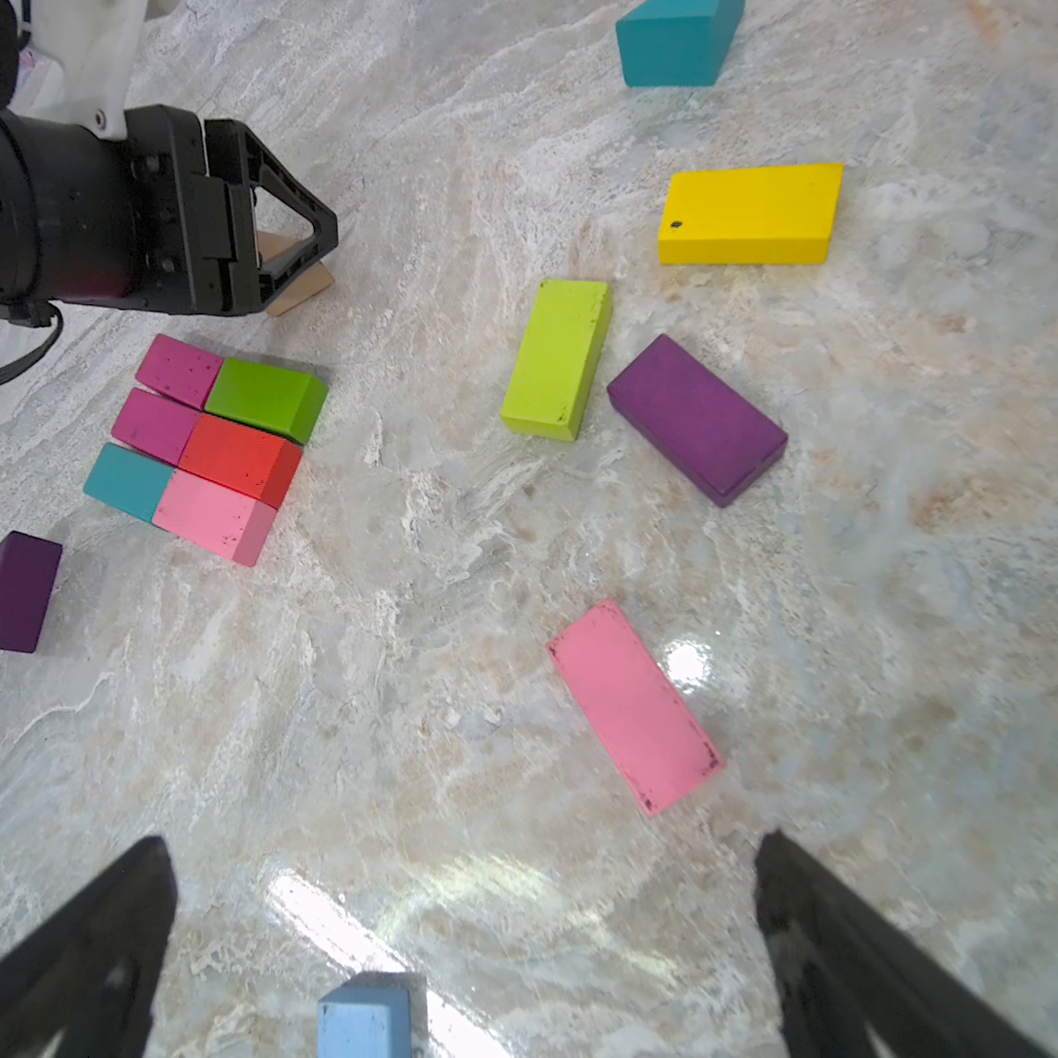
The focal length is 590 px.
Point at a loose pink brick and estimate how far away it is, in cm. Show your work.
Position in the image: (636, 706)
Endpoints: (594, 731), (669, 681)
Apparent size = √((669 - 594)² + (731 - 681)²) = 90 px
Physical size ≈ 2.9 cm
Depth = focal length · physical size / apparent size = 590 · 2.9 / 90 = 19.0 cm
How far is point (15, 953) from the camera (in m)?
0.071
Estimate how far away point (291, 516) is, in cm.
28.5
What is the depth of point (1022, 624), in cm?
17.4
